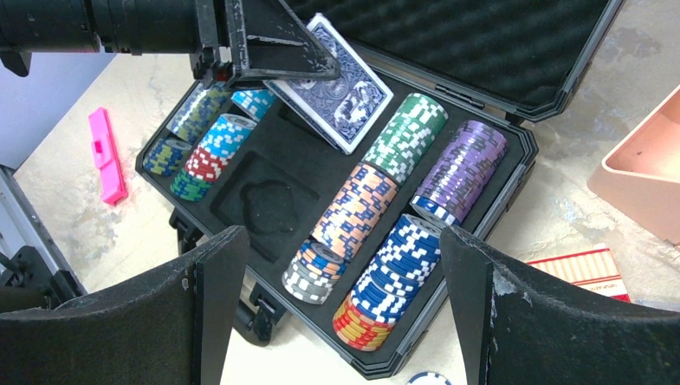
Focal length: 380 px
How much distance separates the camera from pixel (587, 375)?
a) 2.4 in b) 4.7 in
a) 2.4 in
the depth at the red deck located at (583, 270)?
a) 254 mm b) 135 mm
a) 254 mm
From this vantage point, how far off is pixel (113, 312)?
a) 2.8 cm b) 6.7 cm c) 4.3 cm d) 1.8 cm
b) 6.7 cm
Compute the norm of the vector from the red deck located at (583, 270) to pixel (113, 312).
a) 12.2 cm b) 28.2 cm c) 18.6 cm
b) 28.2 cm
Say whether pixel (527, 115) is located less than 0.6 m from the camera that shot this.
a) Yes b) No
a) Yes
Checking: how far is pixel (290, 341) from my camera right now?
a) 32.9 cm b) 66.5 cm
a) 32.9 cm
